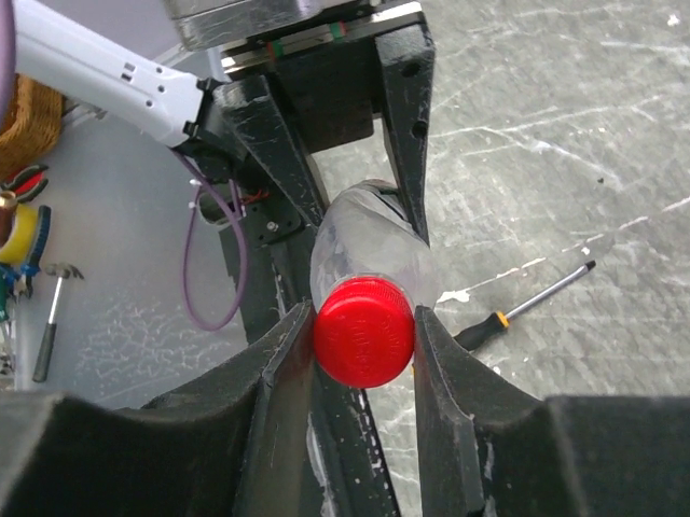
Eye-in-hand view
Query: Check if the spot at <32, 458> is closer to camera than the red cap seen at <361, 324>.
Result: yes
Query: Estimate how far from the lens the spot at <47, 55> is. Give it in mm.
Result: 398 millimetres
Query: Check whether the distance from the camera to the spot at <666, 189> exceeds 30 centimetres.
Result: yes
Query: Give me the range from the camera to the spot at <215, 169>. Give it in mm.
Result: 515 millimetres
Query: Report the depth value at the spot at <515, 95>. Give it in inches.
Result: 19.6 inches
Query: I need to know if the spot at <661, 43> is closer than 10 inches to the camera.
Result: no
